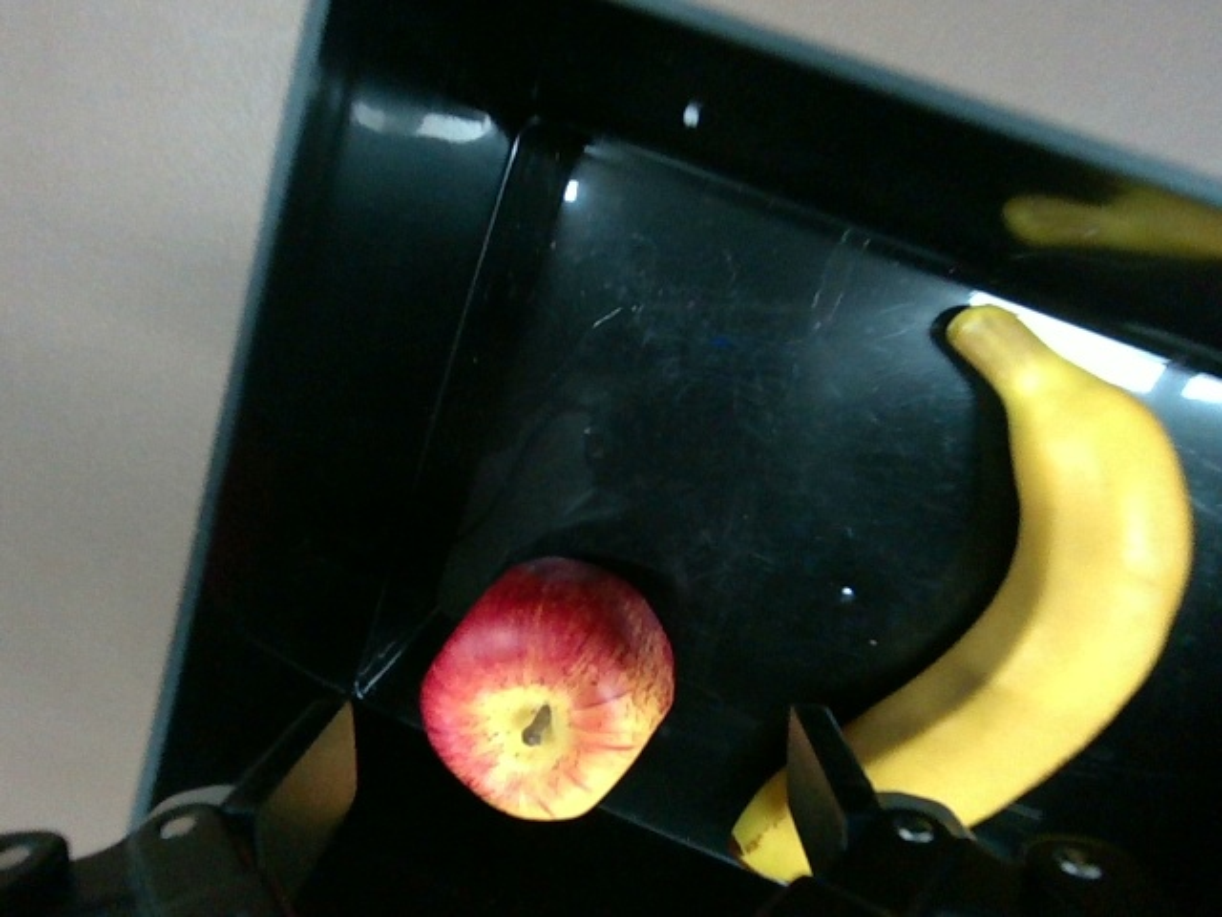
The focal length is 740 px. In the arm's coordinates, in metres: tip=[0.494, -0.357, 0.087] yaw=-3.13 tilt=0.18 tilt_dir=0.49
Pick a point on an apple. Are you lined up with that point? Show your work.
Apple: at (548, 686)
Going straight down, the gripper lands at: (595, 685)
Gap right in the picture ≈ -0.012 m
Gap up in the picture ≈ -0.001 m
Picture right, in the arm's axes = (cos(yaw), sin(yaw)) = (cos(-3.13), sin(-3.13)) = (-1.000, -0.012)
Picture up, in the arm's axes = (-sin(yaw), cos(yaw)) = (0.012, -1.000)
Move = gap right × picture right + gap up × picture up = -0.012 × (-1.000, -0.012) + (-0.001) × (0.012, -1.000) = (0.012, 0.001) m
Goal = tip + move = (0.494, -0.357) + (0.012, 0.001) = (0.506, -0.356) m
Distance to move = √(0.012² + 0.001²) = 0.012 m
Lined up (within 0.02 m)? 0.012 < 0.02, so yes
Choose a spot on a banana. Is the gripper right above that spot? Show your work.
Banana: at (1066, 640)
Going straight down, the gripper lands at: (595, 685)
Gap right in the picture ≈ 0.122 m
Gap up in the picture ≈ 0.009 m
Picture right, in the arm's axes = (cos(yaw), sin(yaw)) = (cos(-3.13), sin(-3.13)) = (-1.000, -0.012)
Picture up, in the arm's axes = (-sin(yaw), cos(yaw)) = (0.012, -1.000)
Move = gap right × picture right + gap up × picture up = 0.122 × (-1.000, -0.012) + 0.009 × (0.012, -1.000) = (-0.122, -0.010) m
Goal = tip + move = (0.494, -0.357) + (-0.122, -0.010) = (0.372, -0.367) m
Distance to move = √((-0.122)² + (-0.010)²) = 0.122 m
Lined up (within 0.02 m)? 0.122 ≥ 0.02, so no
